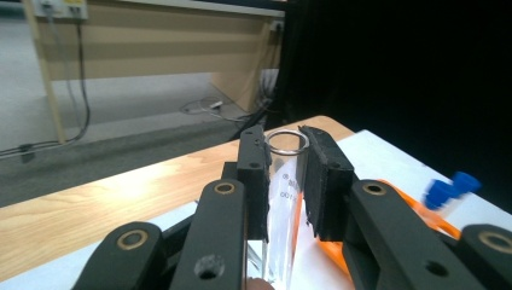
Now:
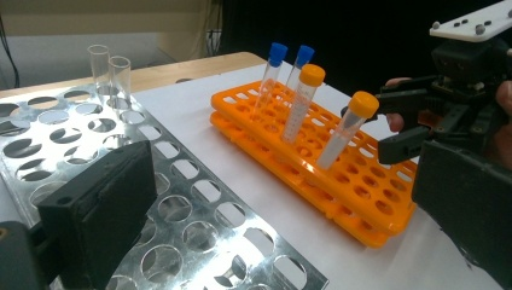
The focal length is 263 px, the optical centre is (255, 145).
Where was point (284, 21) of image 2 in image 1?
[345, 66]
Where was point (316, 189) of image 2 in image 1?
out of view
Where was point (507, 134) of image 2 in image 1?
out of view
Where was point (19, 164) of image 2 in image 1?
out of view
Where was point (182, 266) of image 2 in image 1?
out of view
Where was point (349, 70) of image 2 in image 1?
[421, 123]
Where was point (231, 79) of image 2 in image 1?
hidden
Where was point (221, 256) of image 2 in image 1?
out of view
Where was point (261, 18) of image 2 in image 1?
[320, 62]
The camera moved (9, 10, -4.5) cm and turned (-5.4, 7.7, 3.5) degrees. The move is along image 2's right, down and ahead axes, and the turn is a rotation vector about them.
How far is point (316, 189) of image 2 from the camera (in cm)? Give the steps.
In image 1: out of view, so can't triangulate
Estimated depth ≈ 27.4 cm
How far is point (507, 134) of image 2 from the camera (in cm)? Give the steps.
In image 1: out of view, so can't triangulate
Estimated depth ≈ 22.7 cm
